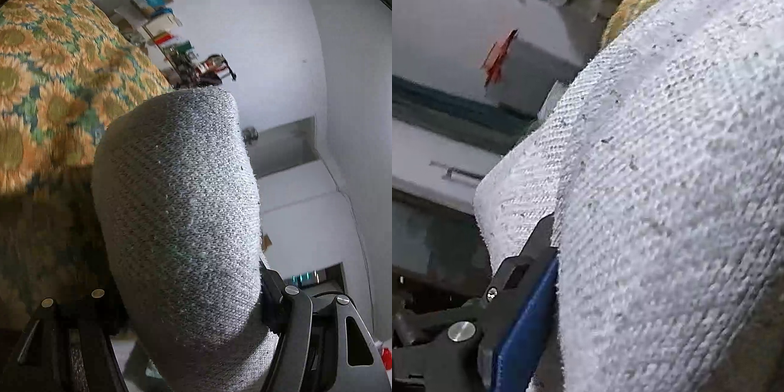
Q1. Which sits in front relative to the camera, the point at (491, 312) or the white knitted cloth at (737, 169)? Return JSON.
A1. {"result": "white knitted cloth at (737, 169)"}

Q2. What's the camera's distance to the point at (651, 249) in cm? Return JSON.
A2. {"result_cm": 6}

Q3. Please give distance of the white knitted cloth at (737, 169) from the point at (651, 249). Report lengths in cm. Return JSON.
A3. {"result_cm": 2}

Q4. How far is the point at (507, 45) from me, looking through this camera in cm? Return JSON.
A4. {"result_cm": 276}

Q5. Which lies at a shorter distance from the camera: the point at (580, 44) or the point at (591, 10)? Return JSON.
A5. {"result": "point at (591, 10)"}

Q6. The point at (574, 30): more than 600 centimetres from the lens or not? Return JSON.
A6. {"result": false}

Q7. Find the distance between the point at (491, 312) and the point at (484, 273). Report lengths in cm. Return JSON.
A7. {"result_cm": 261}

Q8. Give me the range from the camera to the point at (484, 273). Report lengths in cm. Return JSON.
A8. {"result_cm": 256}

